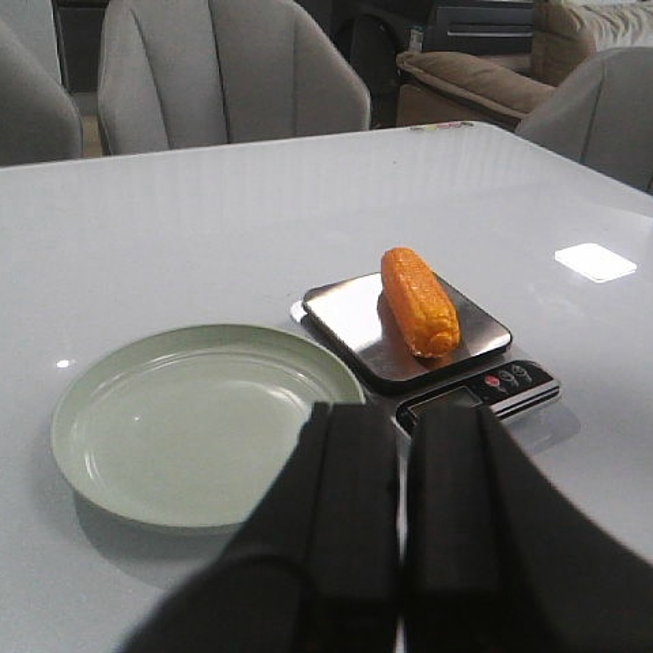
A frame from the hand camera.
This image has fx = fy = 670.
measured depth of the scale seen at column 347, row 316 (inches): 21
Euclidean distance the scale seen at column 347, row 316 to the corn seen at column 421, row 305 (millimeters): 73
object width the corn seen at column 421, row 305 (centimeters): 4
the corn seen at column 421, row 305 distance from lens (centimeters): 50
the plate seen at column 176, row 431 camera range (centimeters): 45
